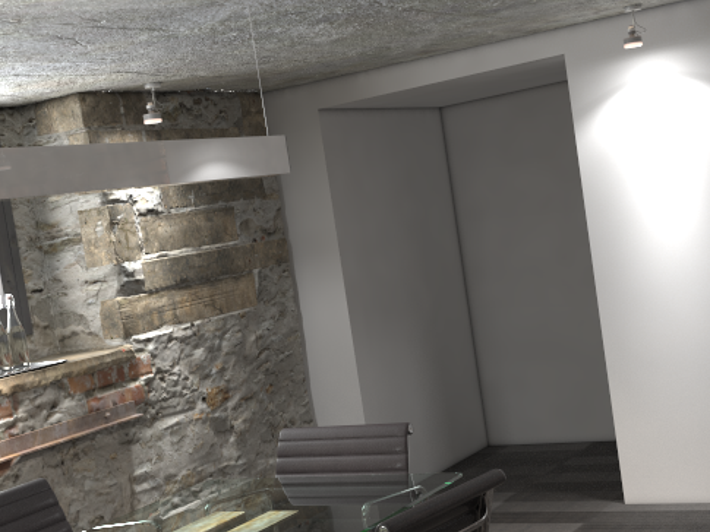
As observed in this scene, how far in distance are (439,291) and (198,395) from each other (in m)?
2.00

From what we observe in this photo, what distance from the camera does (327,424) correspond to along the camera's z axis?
6.60 metres

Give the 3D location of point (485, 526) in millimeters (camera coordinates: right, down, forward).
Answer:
(310, 623, 3074)

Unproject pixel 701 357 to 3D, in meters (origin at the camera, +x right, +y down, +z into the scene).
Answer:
(1.49, 0.40, 5.61)

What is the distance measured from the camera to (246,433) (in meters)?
6.05

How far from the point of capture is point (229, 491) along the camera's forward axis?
3881mm

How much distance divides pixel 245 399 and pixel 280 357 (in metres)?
0.39

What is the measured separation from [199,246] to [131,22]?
6.95 ft

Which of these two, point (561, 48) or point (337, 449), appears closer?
point (337, 449)

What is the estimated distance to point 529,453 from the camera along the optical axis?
286 inches

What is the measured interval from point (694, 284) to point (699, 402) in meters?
0.52

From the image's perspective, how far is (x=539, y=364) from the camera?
746 centimetres

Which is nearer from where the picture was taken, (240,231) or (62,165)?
(62,165)

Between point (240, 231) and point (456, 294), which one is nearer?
point (240, 231)

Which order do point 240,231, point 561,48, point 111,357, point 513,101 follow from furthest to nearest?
point 513,101 > point 240,231 > point 561,48 > point 111,357

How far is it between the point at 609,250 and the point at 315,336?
1.61 meters

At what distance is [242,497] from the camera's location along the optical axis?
12.4ft

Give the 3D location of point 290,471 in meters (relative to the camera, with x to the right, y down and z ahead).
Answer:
(-0.20, 0.65, 4.06)

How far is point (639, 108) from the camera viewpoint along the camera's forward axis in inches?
222

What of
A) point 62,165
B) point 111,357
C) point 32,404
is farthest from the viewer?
point 111,357

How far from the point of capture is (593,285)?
7.25m

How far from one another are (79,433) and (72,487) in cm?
22

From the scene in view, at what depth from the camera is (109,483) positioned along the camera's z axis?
206 inches
